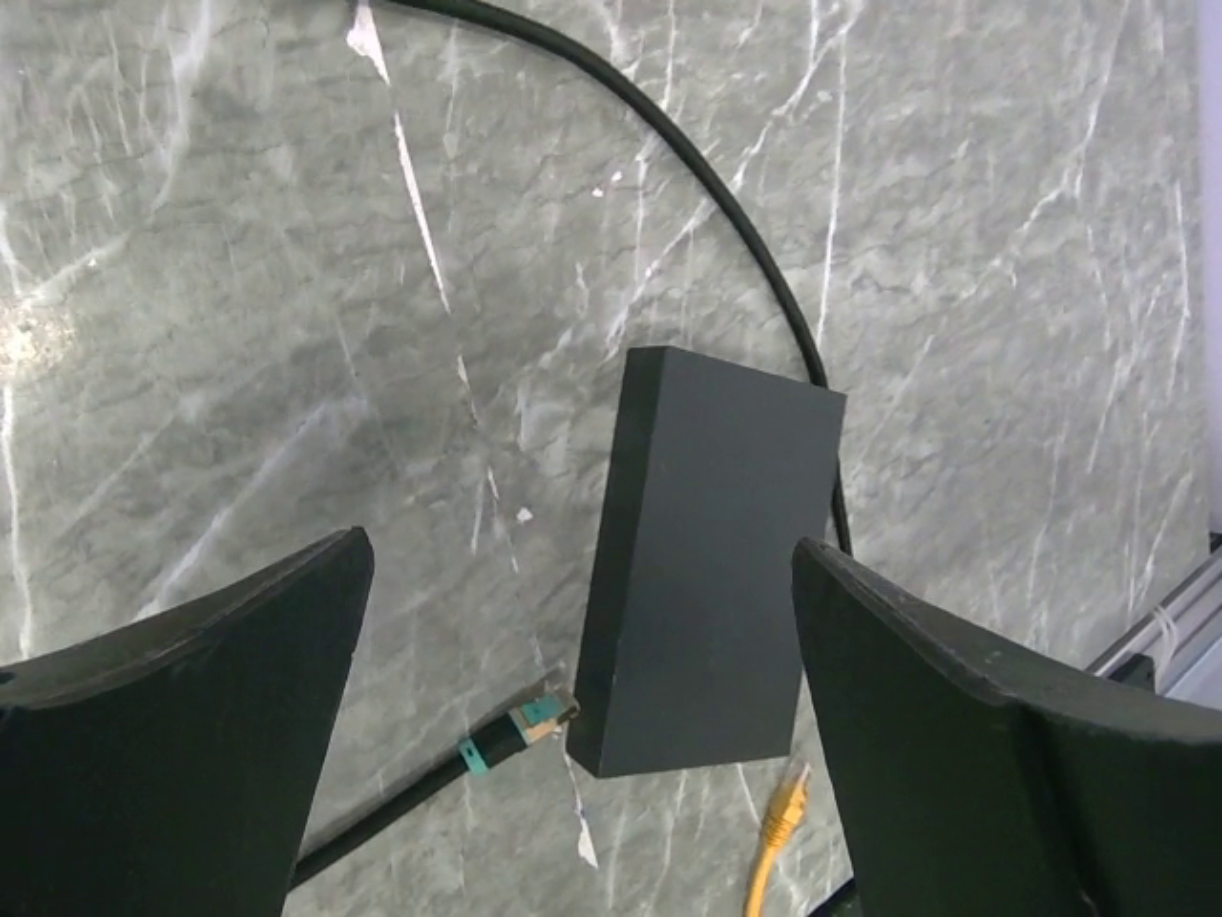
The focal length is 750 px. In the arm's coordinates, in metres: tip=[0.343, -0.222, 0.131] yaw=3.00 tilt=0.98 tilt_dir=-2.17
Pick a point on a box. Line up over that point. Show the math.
Box: at (707, 554)
Going straight down, the gripper lands at: (398, 503)
Offset right in the image ≈ 0.112 m
Offset up in the image ≈ -0.022 m
Image right, in the arm's axes = (cos(yaw), sin(yaw)) = (cos(3.00), sin(3.00)) = (-0.990, 0.141)
Image up, in the arm's axes = (-sin(yaw), cos(yaw)) = (-0.141, -0.990)
Move = offset right · image right + offset up · image up = 0.112 · (-0.990, 0.141) + (-0.022) · (-0.141, -0.990) = (-0.108, 0.038) m
Goal = tip + move = (0.343, -0.222) + (-0.108, 0.038) = (0.235, -0.184) m
Distance to move = √((-0.108)² + 0.038²) = 0.114 m
Lined up before moving (within 0.02 m)? 0.114 ≥ 0.02, so no
